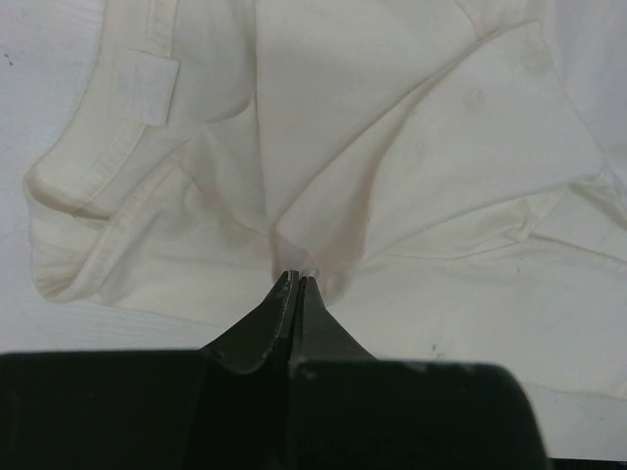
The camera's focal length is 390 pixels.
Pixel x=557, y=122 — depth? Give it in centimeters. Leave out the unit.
21.7
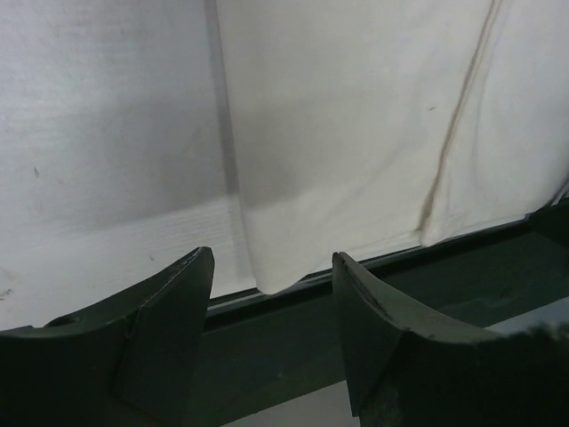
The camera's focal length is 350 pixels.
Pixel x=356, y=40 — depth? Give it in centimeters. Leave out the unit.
15.2
